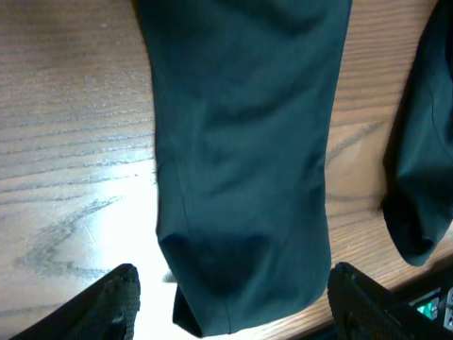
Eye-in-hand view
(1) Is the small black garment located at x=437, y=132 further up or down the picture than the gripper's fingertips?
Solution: Up.
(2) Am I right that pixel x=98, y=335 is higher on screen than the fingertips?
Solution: No.
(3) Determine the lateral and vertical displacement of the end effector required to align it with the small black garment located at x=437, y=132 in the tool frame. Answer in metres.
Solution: 0.191 m to the right; 0.022 m down.
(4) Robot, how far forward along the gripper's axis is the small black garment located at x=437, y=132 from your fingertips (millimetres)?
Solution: Roughly 203 mm.
